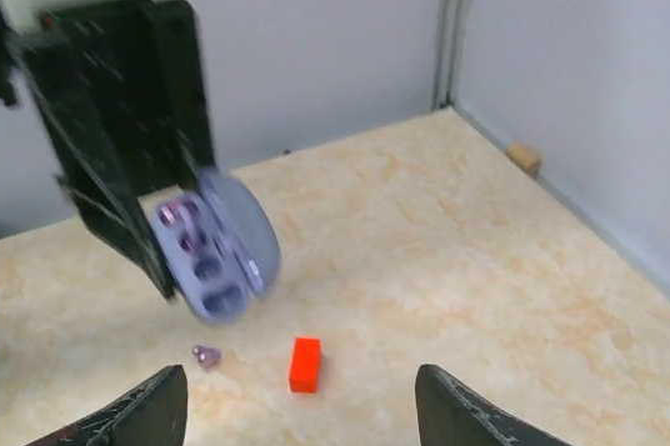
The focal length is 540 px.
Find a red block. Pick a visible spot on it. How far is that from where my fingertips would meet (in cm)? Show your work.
Where the fingertips would meet: at (302, 377), depth: about 14.9 cm
Red block: at (305, 364), depth: about 52.3 cm
Ahead = object depth - fingertip depth = 52.3 - 14.9 = 37.4 cm
Right of the fingertips: about -0.7 cm
Down from the fingertips: about 3.9 cm
Distance = sqrt(ahead^2 + right^2 + down^2) = sqrt(37.4^2 + (-0.7)^2 + 3.9^2) = 37.6 cm
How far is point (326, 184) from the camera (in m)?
0.744
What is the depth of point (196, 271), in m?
0.237
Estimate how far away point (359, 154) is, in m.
0.786
